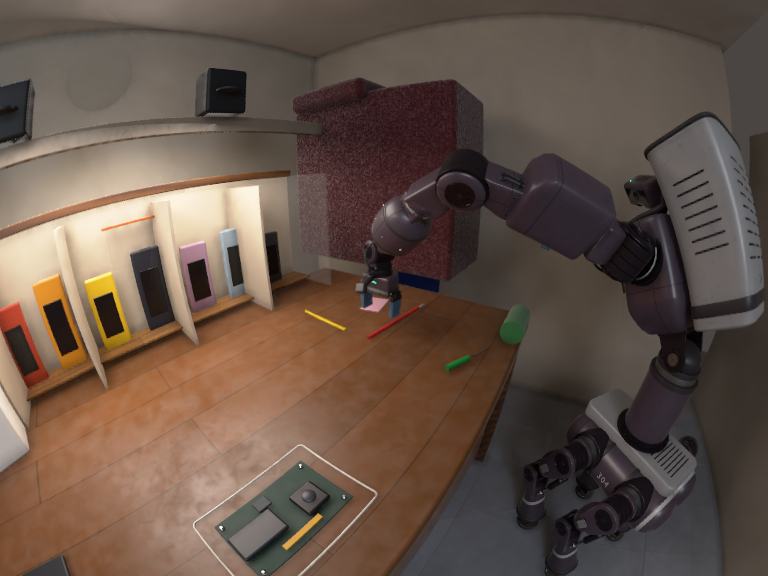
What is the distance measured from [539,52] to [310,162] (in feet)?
4.396

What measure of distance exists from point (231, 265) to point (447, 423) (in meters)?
0.926

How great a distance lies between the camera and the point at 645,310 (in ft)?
1.635

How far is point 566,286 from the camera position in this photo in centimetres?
136.7

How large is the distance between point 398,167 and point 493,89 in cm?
75.0

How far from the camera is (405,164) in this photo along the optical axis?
1.132 m

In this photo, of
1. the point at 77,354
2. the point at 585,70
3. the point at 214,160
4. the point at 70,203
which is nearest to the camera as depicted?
the point at 77,354

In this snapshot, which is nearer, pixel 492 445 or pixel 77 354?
pixel 77 354

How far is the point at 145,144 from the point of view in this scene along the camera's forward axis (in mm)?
1058

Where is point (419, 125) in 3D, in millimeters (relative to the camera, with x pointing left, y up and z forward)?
(-139, 634, 1041)

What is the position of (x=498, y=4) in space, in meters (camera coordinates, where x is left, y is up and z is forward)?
(-0.573, 1.420, 0.930)

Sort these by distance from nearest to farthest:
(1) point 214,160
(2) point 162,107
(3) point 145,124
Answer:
(3) point 145,124 → (2) point 162,107 → (1) point 214,160

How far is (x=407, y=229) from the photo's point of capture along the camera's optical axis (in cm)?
62.6

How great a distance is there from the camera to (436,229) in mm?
1150

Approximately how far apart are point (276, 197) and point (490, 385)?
3.624ft

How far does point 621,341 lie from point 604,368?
194 mm

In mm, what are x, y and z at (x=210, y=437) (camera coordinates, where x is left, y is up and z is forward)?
(346, -298, 473)

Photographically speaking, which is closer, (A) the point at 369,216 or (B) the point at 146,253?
(B) the point at 146,253

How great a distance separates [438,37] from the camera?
1270 mm

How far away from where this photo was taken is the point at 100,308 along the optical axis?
0.620m

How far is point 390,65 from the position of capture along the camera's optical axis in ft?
4.897

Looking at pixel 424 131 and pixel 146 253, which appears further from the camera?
pixel 424 131

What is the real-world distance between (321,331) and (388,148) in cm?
78.7
